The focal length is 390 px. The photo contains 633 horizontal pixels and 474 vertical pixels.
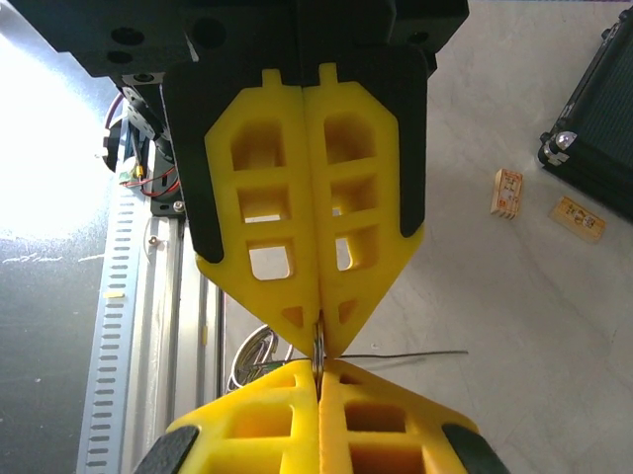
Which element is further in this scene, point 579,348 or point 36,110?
point 36,110

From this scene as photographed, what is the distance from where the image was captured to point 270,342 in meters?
0.421

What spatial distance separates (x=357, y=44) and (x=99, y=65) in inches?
2.41

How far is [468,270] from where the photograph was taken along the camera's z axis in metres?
0.461

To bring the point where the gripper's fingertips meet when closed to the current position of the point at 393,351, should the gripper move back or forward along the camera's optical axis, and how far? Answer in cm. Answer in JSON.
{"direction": "forward", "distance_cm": 33.3}

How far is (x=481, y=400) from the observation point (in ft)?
1.362

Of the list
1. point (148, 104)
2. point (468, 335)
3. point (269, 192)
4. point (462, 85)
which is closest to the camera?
point (269, 192)

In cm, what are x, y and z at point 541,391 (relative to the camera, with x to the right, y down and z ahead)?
(25.2, 16.8, 42.2)

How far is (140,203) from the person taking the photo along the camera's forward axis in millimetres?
463

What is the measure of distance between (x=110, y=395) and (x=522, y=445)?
1.416ft

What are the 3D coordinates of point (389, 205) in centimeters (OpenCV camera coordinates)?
(1.7, -0.7, 8.4)

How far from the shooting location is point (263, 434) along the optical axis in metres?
0.073

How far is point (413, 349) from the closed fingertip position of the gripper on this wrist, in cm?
36.4

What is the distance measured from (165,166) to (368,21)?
0.440 metres

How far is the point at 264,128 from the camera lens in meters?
0.078

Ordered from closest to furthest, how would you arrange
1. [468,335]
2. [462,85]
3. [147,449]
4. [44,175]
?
[147,449] < [468,335] < [44,175] < [462,85]

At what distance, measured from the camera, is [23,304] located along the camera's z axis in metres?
0.417

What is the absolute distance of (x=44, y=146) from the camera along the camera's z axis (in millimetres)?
479

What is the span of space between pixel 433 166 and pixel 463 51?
0.203 meters

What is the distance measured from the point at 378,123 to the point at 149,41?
0.175 feet

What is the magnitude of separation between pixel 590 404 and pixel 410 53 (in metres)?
0.497

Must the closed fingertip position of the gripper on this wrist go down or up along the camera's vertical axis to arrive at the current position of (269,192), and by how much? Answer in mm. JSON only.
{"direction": "up", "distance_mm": 45}

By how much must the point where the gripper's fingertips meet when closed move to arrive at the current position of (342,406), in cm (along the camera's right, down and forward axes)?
(0.4, -0.5, -2.3)

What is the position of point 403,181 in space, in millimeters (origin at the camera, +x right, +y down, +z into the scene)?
(19, -12, 83)

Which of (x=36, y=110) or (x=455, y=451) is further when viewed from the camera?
(x=36, y=110)

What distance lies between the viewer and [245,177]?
0.077 metres

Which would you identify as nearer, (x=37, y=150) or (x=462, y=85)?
(x=37, y=150)
